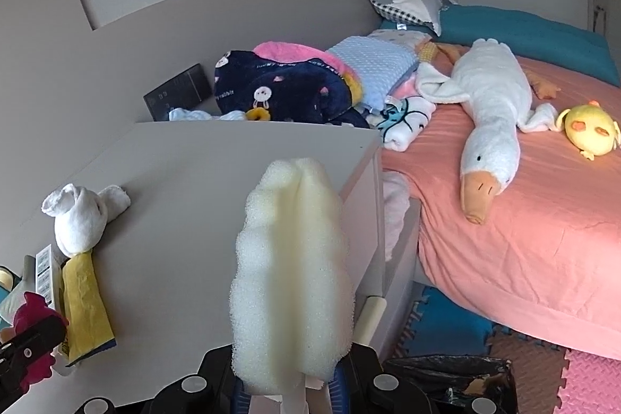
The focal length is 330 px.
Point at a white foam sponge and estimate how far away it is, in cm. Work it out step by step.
Location: (292, 287)
Edge pixels: (235, 276), (348, 276)
Size in pixels = 348 - 235 = 113 px
Real size ≈ 3.3 cm
Distance = focal length × real size / size in pixels = 330 × 3.3 / 113 = 9.6 cm
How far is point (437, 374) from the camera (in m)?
0.67
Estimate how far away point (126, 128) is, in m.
0.56
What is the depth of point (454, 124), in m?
0.78
